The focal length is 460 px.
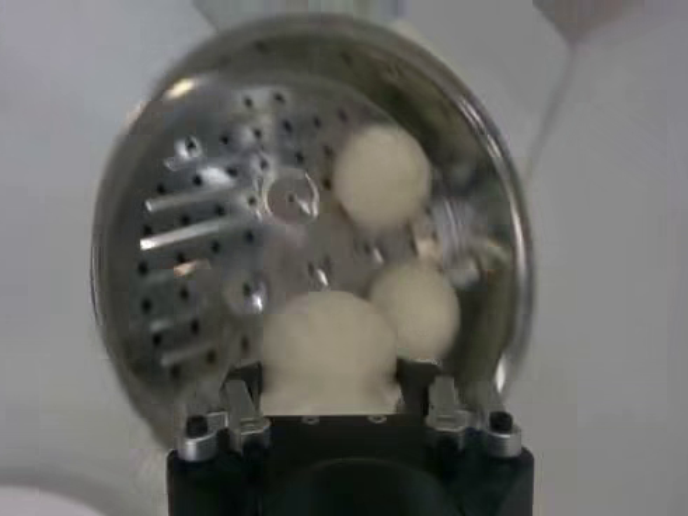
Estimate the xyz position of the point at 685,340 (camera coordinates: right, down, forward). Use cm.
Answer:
(29.7, 7.2, 41.9)

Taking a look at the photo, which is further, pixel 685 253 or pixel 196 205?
pixel 685 253

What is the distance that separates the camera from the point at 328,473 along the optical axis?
5.18 inches

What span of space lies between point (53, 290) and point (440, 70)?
36.0 cm

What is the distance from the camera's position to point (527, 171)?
672mm

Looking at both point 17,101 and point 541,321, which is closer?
point 17,101

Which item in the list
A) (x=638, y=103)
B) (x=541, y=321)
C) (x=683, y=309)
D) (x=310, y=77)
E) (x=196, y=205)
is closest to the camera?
(x=196, y=205)

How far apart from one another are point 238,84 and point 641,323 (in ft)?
1.383

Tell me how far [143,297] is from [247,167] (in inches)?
4.49

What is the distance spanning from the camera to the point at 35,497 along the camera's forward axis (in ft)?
1.135

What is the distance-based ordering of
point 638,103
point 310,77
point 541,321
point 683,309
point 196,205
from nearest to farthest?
1. point 196,205
2. point 310,77
3. point 683,309
4. point 541,321
5. point 638,103

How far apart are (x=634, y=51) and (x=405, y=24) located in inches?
12.34

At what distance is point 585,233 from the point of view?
1.816 feet

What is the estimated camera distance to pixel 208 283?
305 mm

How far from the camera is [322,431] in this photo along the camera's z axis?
0.509ft

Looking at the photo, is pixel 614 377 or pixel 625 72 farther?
pixel 625 72

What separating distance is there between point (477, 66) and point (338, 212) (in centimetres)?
40.3

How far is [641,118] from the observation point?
0.576 meters

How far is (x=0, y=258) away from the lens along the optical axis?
0.366 meters

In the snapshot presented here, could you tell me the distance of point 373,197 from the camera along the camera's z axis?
0.334 meters

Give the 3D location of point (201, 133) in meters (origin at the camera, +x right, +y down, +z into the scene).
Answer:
(-0.098, -0.084, 0.309)

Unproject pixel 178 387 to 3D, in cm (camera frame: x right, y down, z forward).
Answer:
(-10.7, 8.4, 29.0)

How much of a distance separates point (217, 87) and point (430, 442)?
0.265 m
